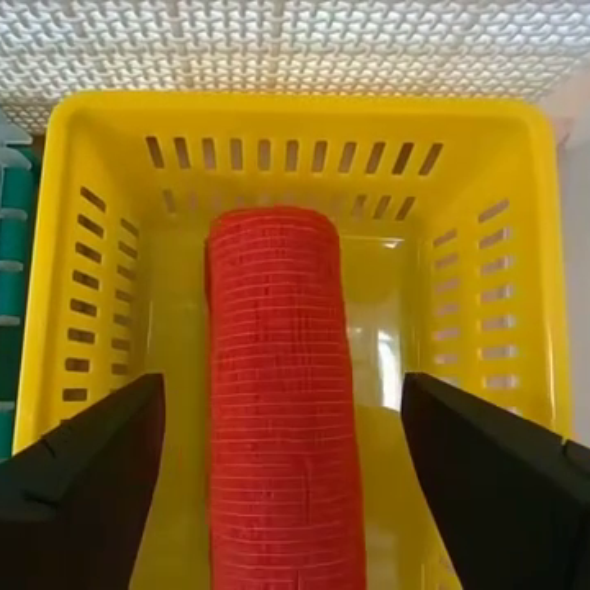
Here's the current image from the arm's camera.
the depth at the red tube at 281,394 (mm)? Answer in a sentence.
That's 125 millimeters.
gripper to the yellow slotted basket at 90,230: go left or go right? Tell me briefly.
The yellow slotted basket at 90,230? left.
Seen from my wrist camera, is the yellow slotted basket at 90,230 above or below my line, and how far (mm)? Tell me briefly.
Looks like 26 millimeters up.
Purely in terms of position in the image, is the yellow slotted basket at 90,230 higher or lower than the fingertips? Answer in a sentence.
The yellow slotted basket at 90,230 is higher in the image.
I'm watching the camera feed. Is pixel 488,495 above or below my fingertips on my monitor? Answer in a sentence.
In the photo, pixel 488,495 is below the fingertips.
